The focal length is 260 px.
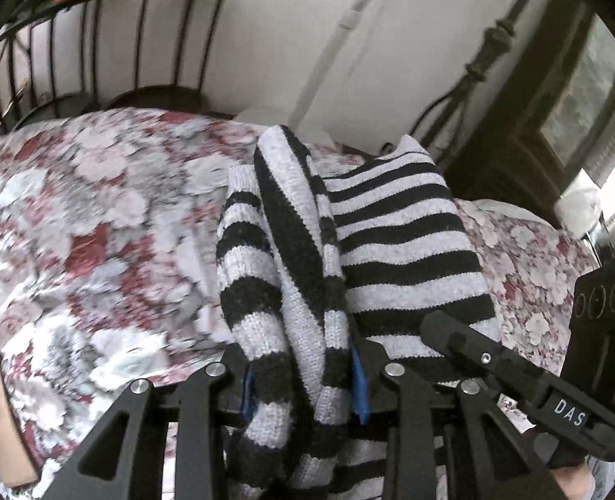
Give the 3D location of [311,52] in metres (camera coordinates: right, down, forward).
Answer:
(0.015, -0.628, 0.631)

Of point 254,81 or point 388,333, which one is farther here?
point 254,81

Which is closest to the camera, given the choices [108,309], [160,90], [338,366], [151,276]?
[338,366]

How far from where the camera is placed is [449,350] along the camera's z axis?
0.379 feet

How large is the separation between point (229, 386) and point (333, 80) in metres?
0.840

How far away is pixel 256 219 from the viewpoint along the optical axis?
0.369 ft

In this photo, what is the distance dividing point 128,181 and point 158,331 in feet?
0.785

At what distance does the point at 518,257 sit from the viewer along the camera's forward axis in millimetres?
664

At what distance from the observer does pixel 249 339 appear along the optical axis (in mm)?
83

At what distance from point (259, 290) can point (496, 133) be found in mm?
993

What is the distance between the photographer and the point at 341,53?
588 millimetres

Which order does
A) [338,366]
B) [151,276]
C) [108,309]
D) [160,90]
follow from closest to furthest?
[338,366], [108,309], [151,276], [160,90]

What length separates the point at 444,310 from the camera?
0.410 feet

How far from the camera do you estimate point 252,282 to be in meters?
0.093

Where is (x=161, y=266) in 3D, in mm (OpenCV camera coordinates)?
(-201, 21, 312)

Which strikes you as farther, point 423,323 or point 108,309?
point 108,309

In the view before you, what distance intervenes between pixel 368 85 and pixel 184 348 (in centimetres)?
85.2

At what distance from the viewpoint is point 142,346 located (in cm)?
24.7

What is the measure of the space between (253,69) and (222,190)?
0.547 metres

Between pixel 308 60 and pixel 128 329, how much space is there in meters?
0.847

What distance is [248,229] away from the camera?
107 mm

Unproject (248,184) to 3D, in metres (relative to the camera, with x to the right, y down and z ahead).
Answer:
(-0.030, -0.033, 0.124)

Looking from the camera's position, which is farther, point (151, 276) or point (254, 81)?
point (254, 81)
